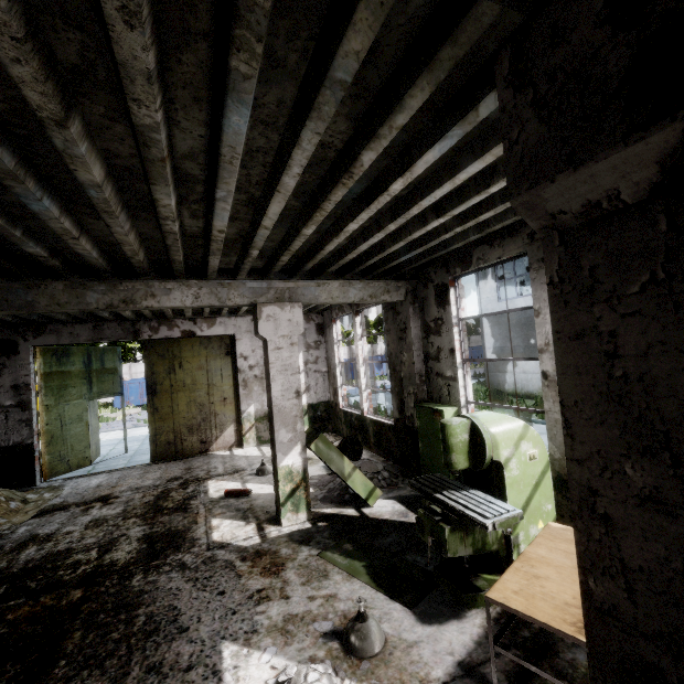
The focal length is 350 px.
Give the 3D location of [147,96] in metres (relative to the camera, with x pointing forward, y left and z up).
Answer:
(2.02, 1.12, 1.41)

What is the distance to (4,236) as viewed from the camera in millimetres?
3841

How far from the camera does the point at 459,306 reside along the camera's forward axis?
6607 mm

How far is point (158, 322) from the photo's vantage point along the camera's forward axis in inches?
443

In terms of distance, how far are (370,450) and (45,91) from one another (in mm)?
9833

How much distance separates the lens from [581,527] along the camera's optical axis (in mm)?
1194

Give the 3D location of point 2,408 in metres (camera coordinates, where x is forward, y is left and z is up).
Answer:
(9.73, 9.23, -1.81)

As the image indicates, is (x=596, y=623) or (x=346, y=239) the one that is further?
(x=346, y=239)

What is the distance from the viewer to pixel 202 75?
2110mm

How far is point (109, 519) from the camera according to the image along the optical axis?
7232 millimetres

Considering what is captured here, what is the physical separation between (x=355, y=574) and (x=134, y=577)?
3.20m

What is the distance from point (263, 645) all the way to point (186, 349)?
9.64 meters

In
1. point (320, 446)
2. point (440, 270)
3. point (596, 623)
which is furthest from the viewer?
point (440, 270)

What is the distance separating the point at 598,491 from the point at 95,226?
5.15 meters

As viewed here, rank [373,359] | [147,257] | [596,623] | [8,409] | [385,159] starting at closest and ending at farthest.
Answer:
[596,623] → [385,159] → [147,257] → [8,409] → [373,359]

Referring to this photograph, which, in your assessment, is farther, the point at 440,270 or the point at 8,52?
the point at 440,270

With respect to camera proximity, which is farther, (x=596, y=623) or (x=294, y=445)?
(x=294, y=445)

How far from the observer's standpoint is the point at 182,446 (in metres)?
11.6

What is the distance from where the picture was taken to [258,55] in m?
1.81

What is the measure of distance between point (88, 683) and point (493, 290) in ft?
62.7

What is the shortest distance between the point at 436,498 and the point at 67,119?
4.83 metres

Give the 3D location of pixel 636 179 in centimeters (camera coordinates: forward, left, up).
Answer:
(93, -78, 43)

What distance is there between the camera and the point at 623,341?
1.03 metres
